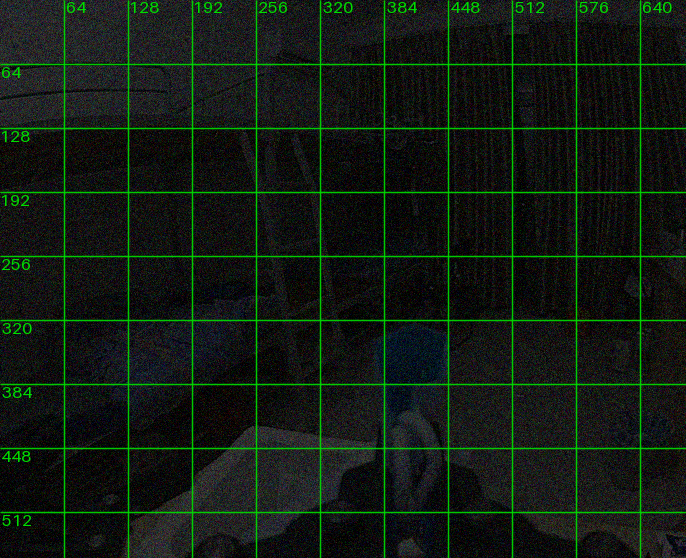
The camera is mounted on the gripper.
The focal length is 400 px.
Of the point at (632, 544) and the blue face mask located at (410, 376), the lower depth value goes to the blue face mask located at (410, 376).
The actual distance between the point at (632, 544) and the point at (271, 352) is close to eight feet.
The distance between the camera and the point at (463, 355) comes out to eight feet.
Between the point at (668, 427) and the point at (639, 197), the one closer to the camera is the point at (668, 427).
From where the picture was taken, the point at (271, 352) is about eight feet away.
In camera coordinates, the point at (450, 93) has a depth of eleven feet.
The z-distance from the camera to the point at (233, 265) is nine feet.
